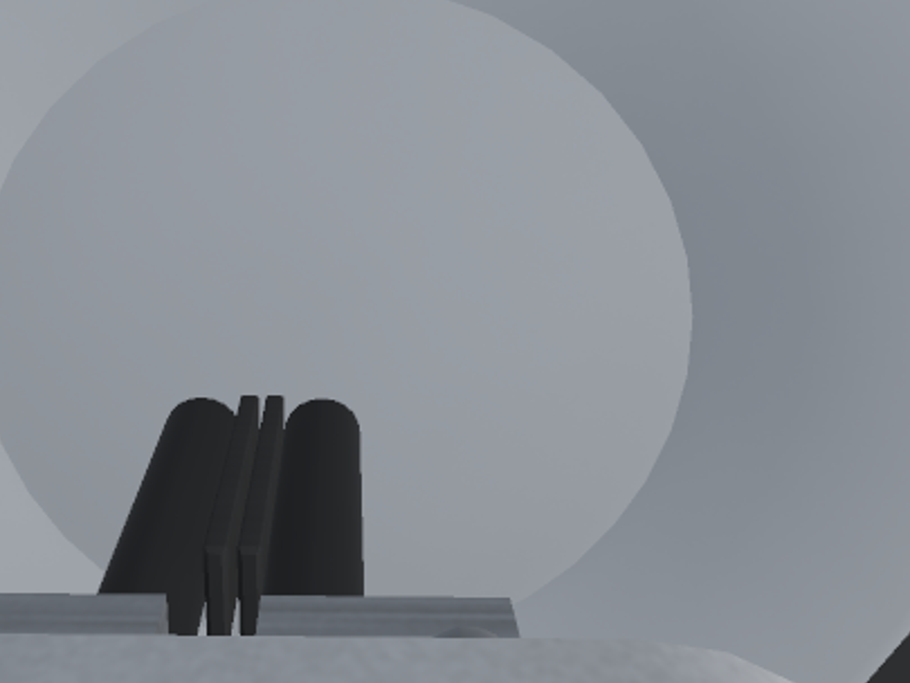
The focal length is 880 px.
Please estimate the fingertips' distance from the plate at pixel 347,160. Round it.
approximately 5 centimeters
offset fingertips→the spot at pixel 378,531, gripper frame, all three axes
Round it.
right 2 centimeters, down 4 centimeters, forward 4 centimeters
